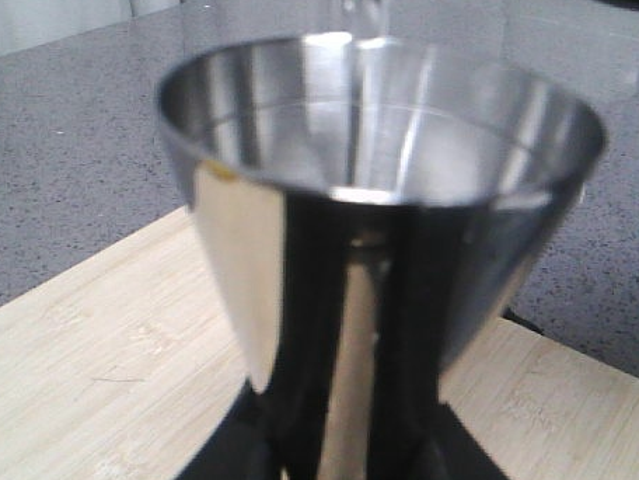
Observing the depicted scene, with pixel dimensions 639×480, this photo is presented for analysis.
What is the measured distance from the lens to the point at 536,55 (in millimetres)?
610

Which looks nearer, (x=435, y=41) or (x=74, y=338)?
(x=74, y=338)

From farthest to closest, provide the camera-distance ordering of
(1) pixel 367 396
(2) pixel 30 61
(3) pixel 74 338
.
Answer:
(2) pixel 30 61 > (3) pixel 74 338 > (1) pixel 367 396

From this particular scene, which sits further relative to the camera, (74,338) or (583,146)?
(74,338)

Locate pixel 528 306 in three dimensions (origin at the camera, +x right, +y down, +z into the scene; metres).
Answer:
(0.101, 0.032, 0.330)

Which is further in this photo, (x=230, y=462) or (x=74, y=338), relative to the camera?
(x=74, y=338)

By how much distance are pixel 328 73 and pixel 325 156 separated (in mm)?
13

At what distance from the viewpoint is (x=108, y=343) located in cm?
28.7

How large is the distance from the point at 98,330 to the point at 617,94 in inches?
17.15

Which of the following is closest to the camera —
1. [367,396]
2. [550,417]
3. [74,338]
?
[367,396]

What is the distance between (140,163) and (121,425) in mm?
228

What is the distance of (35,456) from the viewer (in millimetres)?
242

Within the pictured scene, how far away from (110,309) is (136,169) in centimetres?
15.5

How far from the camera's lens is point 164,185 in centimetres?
42.2

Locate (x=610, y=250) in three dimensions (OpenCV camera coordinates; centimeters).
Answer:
(15.6, 0.6, 36.7)

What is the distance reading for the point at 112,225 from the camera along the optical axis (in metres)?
0.386

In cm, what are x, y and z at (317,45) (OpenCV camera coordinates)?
(0.0, -2.9, 10.1)

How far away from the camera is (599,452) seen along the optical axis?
0.787ft

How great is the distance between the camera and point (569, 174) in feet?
0.277

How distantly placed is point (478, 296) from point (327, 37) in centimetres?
4.8

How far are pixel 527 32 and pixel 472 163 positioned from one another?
1.997 ft

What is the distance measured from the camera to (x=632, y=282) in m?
0.345

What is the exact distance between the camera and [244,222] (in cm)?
6.8
